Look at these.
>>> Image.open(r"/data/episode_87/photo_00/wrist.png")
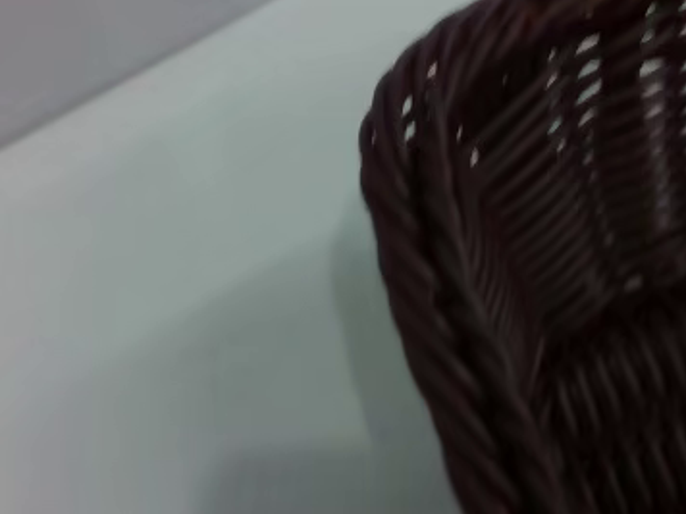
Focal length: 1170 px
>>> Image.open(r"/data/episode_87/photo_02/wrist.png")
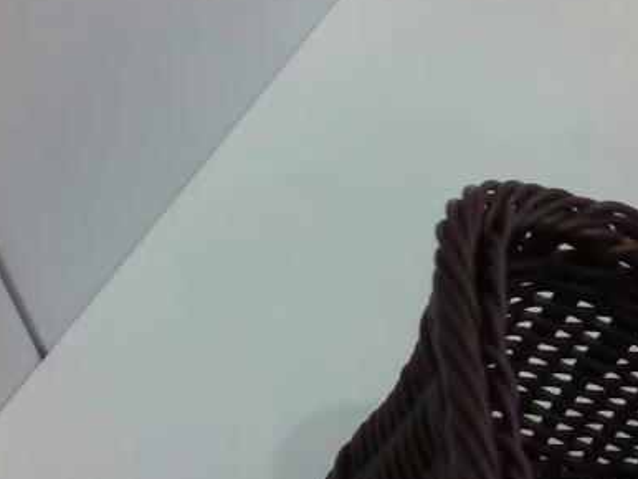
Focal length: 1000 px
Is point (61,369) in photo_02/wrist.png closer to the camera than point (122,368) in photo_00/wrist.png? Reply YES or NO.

NO

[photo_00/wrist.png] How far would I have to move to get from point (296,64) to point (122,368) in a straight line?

13.6 cm

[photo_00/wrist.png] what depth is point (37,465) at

40.1 cm

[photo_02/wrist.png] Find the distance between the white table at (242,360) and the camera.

49.8 cm

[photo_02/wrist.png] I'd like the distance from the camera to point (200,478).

45.8 cm

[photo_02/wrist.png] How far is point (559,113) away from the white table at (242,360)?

23.9 cm

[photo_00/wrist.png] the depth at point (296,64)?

45.5 cm

